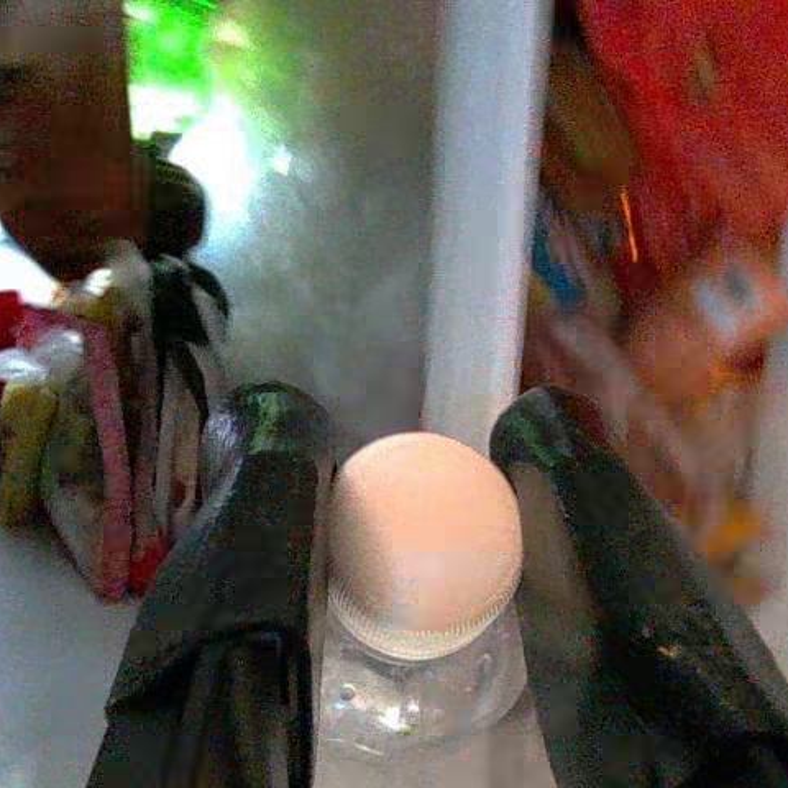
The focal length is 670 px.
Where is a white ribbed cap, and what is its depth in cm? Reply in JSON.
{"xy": [426, 540], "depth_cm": 8.1}
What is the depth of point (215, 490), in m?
0.074
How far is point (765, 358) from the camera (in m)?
0.305
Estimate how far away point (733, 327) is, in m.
0.296
